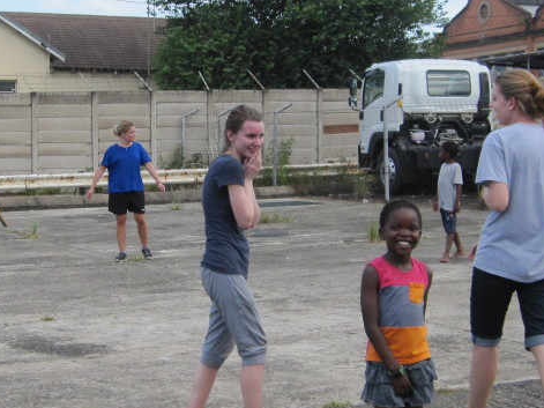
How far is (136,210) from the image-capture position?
515 inches

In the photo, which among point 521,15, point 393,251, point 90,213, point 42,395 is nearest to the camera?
point 393,251

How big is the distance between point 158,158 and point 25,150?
3174 millimetres

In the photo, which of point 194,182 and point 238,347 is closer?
point 238,347

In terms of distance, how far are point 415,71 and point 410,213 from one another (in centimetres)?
1759

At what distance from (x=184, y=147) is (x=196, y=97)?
1.26m

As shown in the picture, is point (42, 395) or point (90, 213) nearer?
point (42, 395)

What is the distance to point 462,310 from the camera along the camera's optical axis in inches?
366

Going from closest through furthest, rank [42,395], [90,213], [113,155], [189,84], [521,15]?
[42,395]
[113,155]
[90,213]
[189,84]
[521,15]

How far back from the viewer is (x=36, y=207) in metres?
22.7

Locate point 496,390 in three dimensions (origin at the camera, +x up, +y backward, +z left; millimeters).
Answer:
(-1074, -6481, -1289)

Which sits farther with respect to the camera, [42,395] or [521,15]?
[521,15]

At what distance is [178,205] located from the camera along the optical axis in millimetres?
22311

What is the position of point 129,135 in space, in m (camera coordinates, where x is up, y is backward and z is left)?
(0.82, -13.10, 1.70)

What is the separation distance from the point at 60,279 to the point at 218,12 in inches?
1051

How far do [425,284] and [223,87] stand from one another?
3257 cm

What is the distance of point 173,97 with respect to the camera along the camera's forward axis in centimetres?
2616

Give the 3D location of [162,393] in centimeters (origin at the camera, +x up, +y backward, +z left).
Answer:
(-112, -647, 65)

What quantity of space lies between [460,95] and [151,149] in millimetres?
7703

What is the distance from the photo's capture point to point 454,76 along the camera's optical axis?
71.7 feet

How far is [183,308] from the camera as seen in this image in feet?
31.4

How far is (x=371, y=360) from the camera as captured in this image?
4.36 metres

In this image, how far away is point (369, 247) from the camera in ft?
46.5
